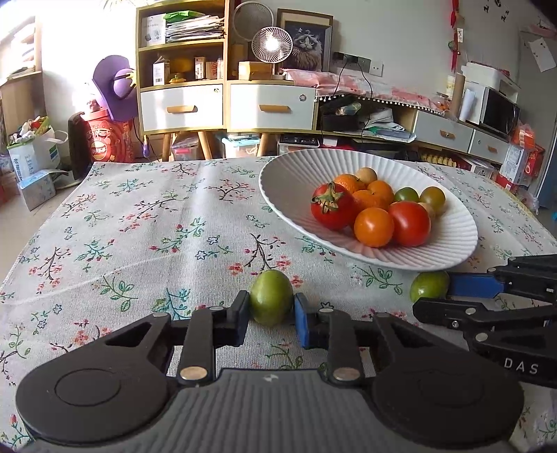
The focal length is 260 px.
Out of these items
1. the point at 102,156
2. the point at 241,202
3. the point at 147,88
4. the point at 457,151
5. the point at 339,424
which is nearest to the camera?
the point at 339,424

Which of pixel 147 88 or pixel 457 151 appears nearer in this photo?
pixel 147 88

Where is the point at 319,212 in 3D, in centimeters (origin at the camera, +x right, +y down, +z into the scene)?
(3.6, -1.9, 18.7)

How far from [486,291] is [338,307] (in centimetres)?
11.4

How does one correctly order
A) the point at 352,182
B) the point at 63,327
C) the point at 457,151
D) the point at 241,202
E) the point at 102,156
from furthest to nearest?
the point at 457,151 > the point at 102,156 > the point at 241,202 > the point at 352,182 > the point at 63,327

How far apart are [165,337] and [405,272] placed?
0.186 m

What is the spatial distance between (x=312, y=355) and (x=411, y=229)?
4.57 inches

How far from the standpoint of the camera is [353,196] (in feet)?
0.627

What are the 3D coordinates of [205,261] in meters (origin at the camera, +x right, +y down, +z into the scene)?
(-0.049, 0.017, 0.191)

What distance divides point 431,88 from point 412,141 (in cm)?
49.2

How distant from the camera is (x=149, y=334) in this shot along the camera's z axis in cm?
7.7

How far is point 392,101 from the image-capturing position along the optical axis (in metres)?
0.997

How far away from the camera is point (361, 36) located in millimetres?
1003

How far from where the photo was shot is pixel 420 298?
150 millimetres

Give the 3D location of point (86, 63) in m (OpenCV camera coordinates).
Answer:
(-1.000, -0.948, 0.886)

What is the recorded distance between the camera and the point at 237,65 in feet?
3.083

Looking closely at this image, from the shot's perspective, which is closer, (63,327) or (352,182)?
(63,327)

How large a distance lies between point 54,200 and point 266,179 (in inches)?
48.62

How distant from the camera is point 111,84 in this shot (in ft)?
2.728

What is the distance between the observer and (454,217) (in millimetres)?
205

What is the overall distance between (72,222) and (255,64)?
957 mm

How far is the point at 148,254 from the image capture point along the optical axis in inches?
7.59

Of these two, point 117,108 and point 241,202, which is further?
point 117,108
